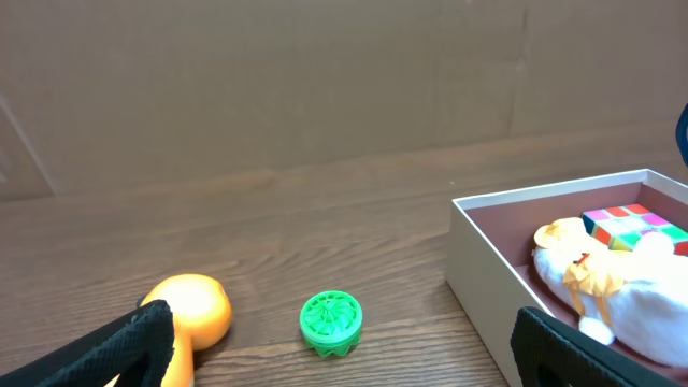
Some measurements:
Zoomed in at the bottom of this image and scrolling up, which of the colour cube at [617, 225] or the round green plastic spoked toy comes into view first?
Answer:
the round green plastic spoked toy
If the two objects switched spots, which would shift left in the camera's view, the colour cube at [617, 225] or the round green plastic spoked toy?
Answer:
the colour cube
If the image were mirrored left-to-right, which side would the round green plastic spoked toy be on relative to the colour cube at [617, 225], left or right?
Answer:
right
